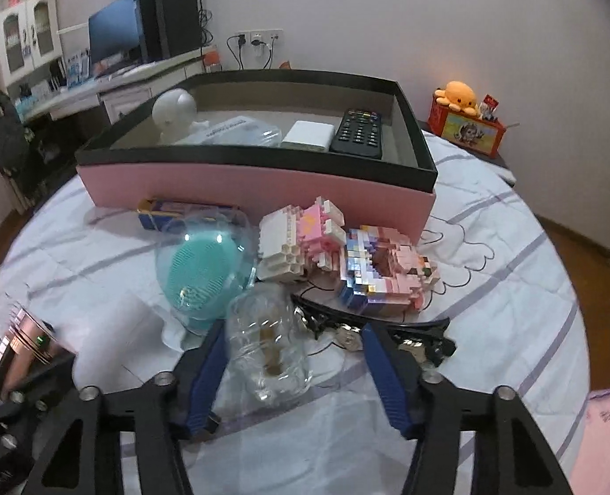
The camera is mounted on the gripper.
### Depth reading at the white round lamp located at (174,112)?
~20.4 centimeters

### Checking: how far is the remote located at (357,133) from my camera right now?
~24.0 centimeters

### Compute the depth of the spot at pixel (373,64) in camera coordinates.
~103.7 centimeters

